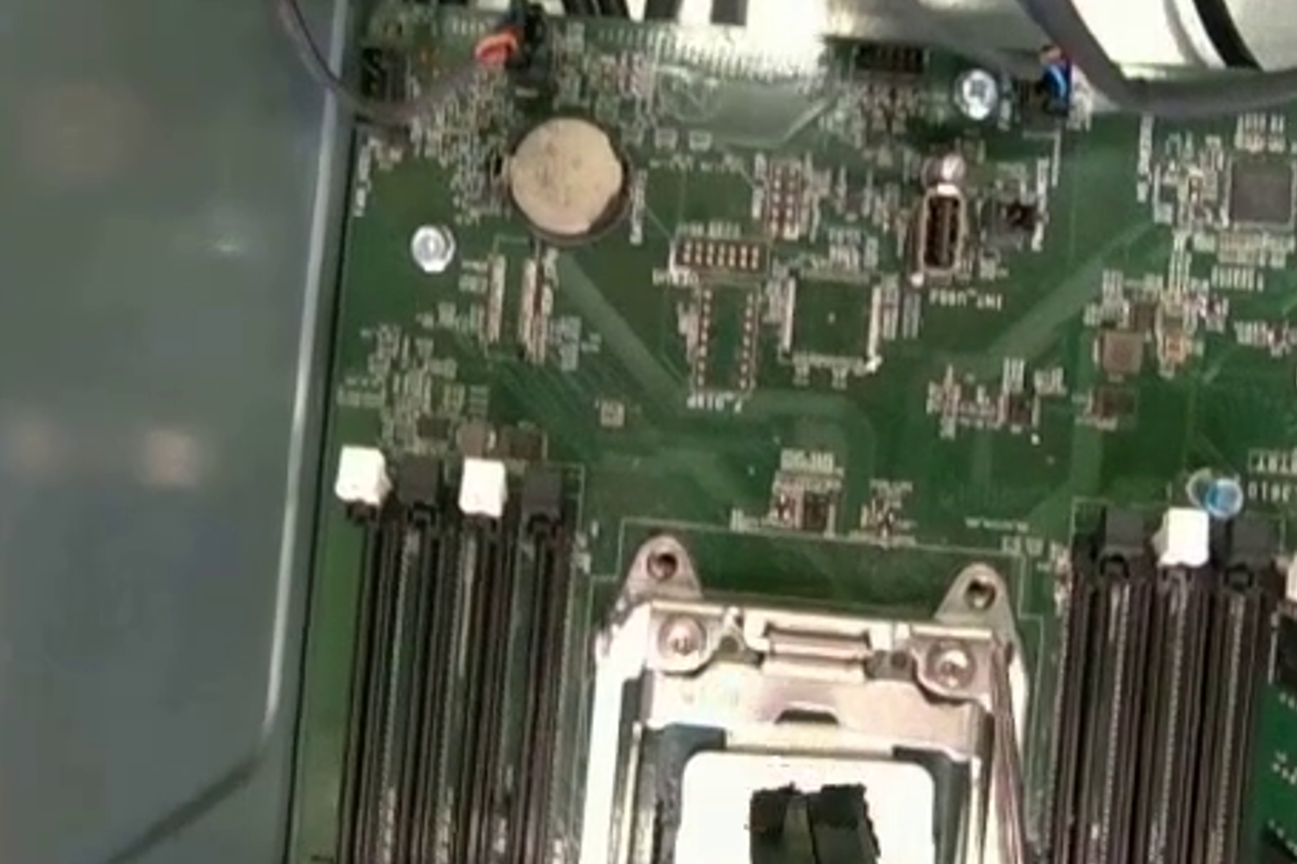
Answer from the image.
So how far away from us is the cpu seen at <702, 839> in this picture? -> 19.1cm.
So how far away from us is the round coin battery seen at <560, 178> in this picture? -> 19.7cm.
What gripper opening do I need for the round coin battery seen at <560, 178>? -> 2.3cm.
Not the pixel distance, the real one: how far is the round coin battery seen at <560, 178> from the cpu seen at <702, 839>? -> 11.5cm.
